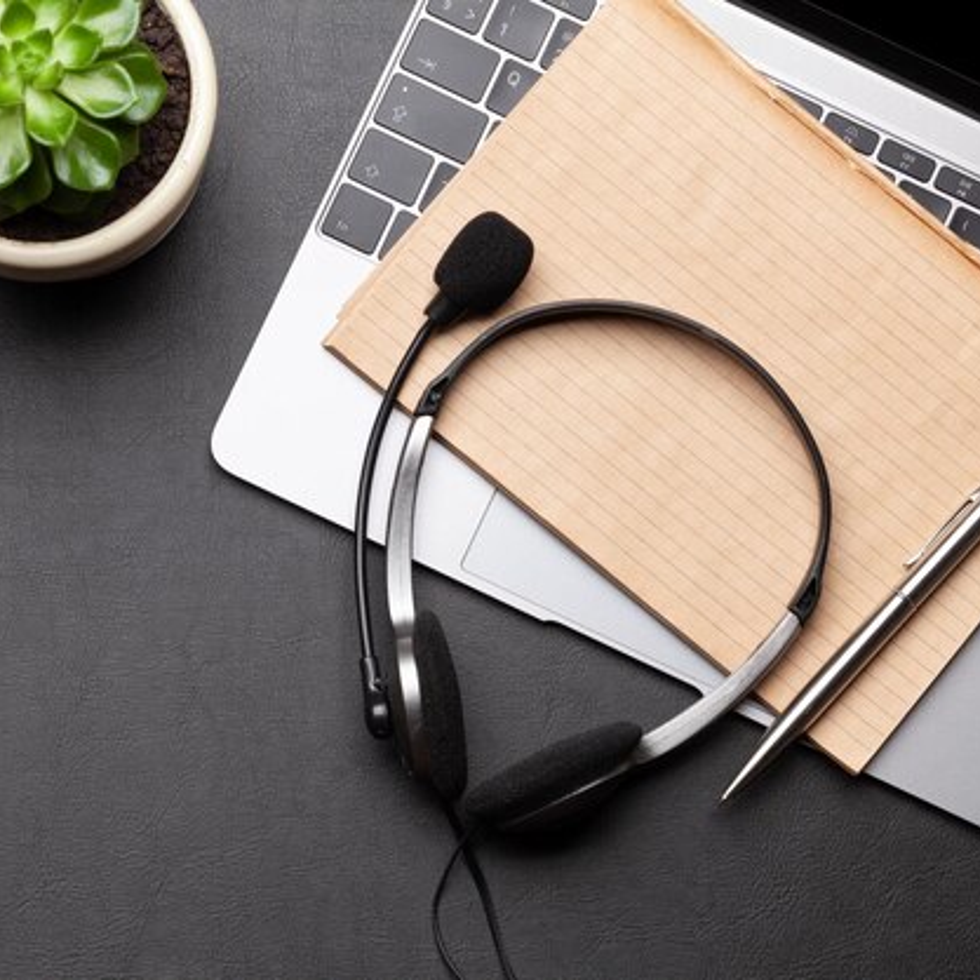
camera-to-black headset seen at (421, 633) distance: 715 mm.
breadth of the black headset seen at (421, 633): 143 mm.
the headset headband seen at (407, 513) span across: 136 mm.
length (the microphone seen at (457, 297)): 163 mm.
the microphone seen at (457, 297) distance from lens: 724 mm.
